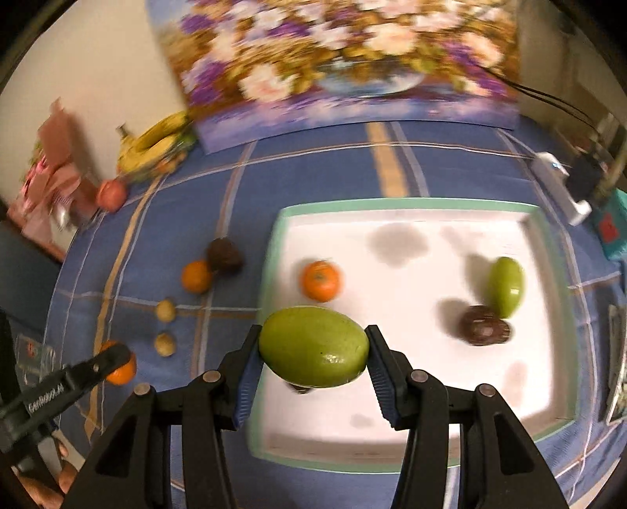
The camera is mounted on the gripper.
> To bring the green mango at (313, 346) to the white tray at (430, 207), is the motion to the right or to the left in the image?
Right
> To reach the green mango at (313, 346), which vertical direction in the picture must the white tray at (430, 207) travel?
Down
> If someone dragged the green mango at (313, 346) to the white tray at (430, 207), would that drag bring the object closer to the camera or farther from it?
Farther
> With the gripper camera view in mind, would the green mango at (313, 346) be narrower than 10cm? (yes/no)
Yes
